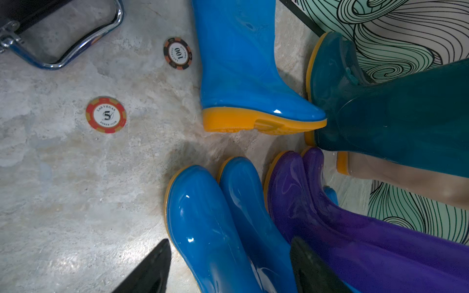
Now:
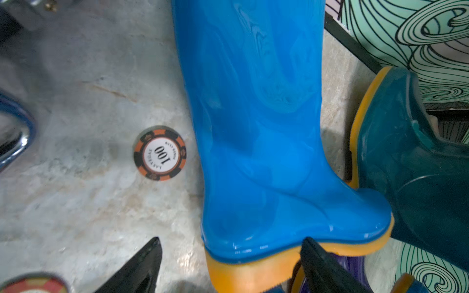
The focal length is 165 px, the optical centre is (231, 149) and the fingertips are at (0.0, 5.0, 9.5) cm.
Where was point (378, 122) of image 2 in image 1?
[322, 67]
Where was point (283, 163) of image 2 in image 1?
[248, 63]
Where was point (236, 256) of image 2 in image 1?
[219, 102]
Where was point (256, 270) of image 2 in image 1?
[230, 112]
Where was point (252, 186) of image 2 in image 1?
[229, 69]
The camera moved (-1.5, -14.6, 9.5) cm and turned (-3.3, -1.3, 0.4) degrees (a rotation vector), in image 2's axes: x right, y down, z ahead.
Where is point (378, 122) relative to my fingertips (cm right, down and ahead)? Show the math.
In image 1: (322, 67)
Lens distortion: small, but non-square pixels can throw off triangulation
Depth ≈ 23.7 cm
Right of the camera ≈ 21.1 cm
Down from the camera ≈ -3.7 cm
From the fingertips = (right, down, depth) - fingertips = (21.1, -3.7, 23.7) - (0.0, 5.0, 9.5) = (21.1, -8.7, 14.2) cm
Is that point where the fingertips would close? no
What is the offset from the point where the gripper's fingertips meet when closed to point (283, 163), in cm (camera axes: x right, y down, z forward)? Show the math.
In image 1: (248, 63)
Lens distortion: small
Corrected for the turn = (248, 63) rotated by (3.3, 1.3, -0.4) degrees = (252, 50)
Shift in y = 50 - 163 = -113 px
Pixels from centre = 50 - 149 = -99 px
Depth = (focal length · move down - pixels from centre · move ahead) / shift = (165 · (-14.6) - (-99) · 9.5) / (-113) = (-2409 - (-940.5)) / (-113) = -1468.5 / (-113) = 13.0 cm
Right of the camera = (x - centre x) · depth / focal length = (283 - 231) · 13.0 / 165 = 4.1 cm
Down from the camera = (y - centre y) · depth / focal length = (163 - 149) · 13.0 / 165 = 1.1 cm
From the fingertips = (right, down, depth) - fingertips = (4.1, 1.1, 13.0) - (0.0, 5.0, 9.5) = (4.1, -3.9, 3.5) cm
Is that point where the fingertips would close? no
